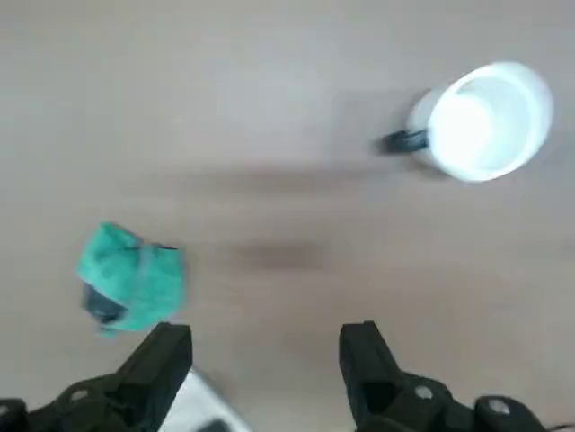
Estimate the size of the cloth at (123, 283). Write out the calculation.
Actual span ~ 13.0 cm
Endpoints: (77, 265), (179, 305)
Span in pixels = sqrt((179 - 77)**2 + (305 - 265)**2) = 110 px
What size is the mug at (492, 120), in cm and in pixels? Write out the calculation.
Actual span ~ 15.7 cm
Endpoints: (416, 157), (550, 93)
Span in pixels = sqrt((550 - 416)**2 + (157 - 93)**2) = 148 px
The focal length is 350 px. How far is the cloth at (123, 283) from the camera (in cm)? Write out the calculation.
Distance = focal length * actual span / span in pixels = 350 * 13.0 / 110 = 41.4 cm
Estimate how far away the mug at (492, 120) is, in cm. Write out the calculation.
Distance = focal length * actual span / span in pixels = 350 * 15.7 / 148 = 37.1 cm
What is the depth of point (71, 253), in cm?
41.2
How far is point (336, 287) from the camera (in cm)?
42.4
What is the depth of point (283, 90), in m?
0.369
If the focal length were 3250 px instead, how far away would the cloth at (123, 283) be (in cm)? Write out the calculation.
Distance = focal length * actual span / span in pixels = 3250 * 13.0 / 110 = 384.1 cm
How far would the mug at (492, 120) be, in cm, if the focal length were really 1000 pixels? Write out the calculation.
Distance = focal length * actual span / span in pixels = 1000 * 15.7 / 148 = 106.1 cm
